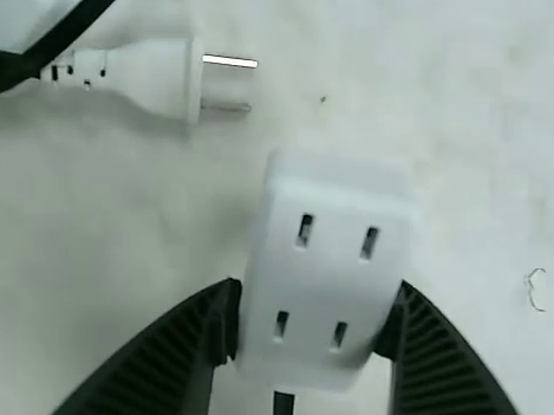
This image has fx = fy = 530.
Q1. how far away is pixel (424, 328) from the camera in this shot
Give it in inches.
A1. 4.3

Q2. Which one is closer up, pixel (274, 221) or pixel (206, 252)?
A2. pixel (274, 221)

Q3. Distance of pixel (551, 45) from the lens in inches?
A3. 5.6

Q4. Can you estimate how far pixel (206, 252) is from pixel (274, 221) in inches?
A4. 2.6

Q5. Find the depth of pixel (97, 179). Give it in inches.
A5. 6.5

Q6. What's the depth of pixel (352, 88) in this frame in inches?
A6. 5.9

